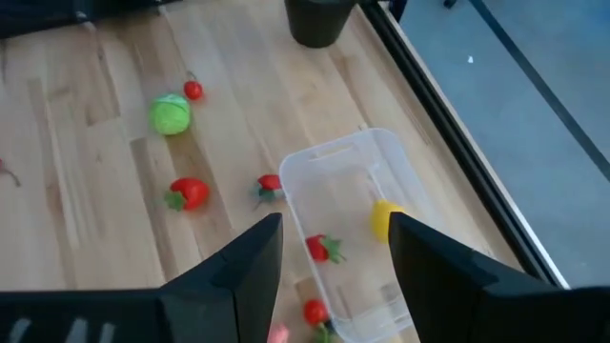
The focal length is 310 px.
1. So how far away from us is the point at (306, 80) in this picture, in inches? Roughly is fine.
18 in
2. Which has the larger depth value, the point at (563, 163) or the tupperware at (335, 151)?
The point at (563, 163)
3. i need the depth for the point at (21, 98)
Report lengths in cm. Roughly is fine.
41 cm
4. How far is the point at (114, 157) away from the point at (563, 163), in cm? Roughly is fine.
188 cm
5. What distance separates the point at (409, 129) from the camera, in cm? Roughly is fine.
45 cm
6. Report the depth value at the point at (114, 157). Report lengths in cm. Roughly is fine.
39 cm
